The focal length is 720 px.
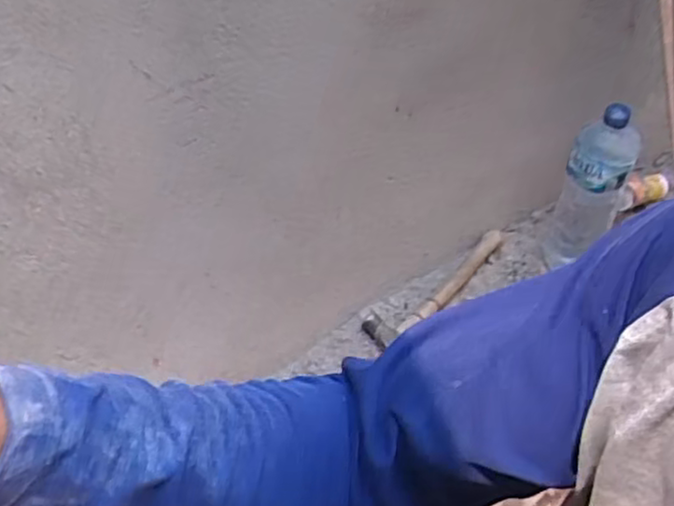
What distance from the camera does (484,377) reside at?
0.307m

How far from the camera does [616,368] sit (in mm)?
267

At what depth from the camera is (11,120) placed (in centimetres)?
57.0

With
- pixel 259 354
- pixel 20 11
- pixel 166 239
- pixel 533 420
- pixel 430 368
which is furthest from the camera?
pixel 259 354

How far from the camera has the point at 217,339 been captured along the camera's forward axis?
36.32 inches

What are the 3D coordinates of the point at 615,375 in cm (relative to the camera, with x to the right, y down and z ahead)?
(10.4, 4.6, 26.8)

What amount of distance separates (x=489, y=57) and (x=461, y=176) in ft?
0.622

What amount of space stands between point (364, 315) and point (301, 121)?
38.6 centimetres

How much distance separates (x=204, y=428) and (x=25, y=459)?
7.9 cm

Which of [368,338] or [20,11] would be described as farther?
[368,338]

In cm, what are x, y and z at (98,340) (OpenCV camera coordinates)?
(-25.7, 9.4, 77.4)

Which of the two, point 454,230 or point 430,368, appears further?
point 454,230

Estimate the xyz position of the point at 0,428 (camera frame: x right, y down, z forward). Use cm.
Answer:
(-9.2, 4.8, 19.6)

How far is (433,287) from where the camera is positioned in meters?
1.147

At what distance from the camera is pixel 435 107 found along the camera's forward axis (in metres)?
0.908

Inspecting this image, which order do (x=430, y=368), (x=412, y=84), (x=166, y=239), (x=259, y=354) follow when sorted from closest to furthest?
(x=430, y=368) < (x=166, y=239) < (x=412, y=84) < (x=259, y=354)

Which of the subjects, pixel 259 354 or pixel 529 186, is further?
pixel 529 186

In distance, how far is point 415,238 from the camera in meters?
1.066

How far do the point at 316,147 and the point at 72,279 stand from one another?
1.010 ft

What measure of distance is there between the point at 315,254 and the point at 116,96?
39.5cm

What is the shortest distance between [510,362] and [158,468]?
149 millimetres

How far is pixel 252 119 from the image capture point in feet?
2.497

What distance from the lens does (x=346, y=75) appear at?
0.798m
